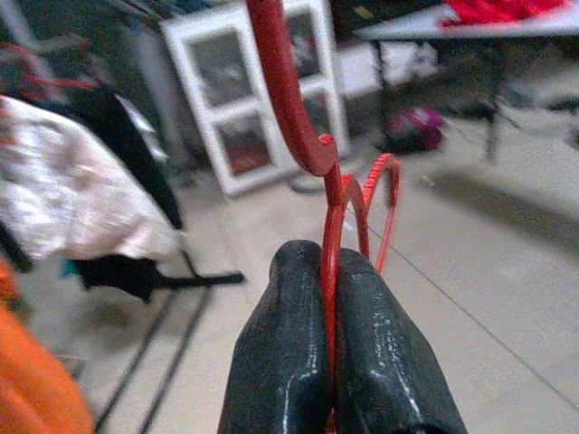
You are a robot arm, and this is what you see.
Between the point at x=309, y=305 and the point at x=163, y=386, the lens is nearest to the point at x=309, y=305.
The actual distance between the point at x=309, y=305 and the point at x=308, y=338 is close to 7 millimeters.
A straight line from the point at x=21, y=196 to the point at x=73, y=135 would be 222 millimeters long.
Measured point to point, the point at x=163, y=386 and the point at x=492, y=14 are 1273 millimeters apart.
